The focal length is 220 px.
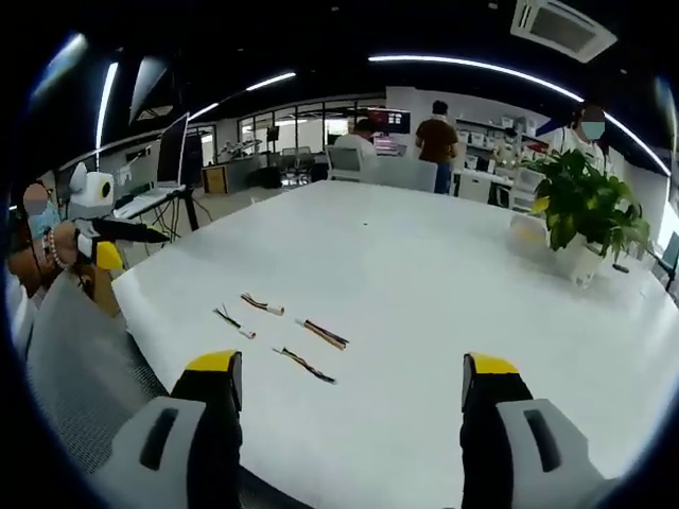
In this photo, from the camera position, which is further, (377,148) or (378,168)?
(377,148)

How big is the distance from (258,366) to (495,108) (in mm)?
6305

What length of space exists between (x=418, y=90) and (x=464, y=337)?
248.87 inches

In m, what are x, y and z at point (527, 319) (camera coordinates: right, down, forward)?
(0.308, 0.104, 0.281)

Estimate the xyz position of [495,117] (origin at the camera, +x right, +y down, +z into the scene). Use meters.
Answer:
(3.606, -3.440, 3.726)

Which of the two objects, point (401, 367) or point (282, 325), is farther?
point (282, 325)

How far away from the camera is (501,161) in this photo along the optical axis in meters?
3.099

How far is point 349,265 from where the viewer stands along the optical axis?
17.22 inches

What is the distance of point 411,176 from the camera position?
3.711 feet

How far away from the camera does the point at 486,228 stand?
65.1 cm

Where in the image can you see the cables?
(291, 354)

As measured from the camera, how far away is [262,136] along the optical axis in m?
5.843

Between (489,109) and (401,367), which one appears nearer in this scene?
(401,367)

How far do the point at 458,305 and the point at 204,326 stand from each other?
1.321 feet

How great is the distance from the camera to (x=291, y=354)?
25.3 cm

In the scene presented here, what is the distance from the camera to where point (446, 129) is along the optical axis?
6.493 feet

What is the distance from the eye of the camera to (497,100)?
3.547 metres

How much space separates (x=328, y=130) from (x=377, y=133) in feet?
11.052
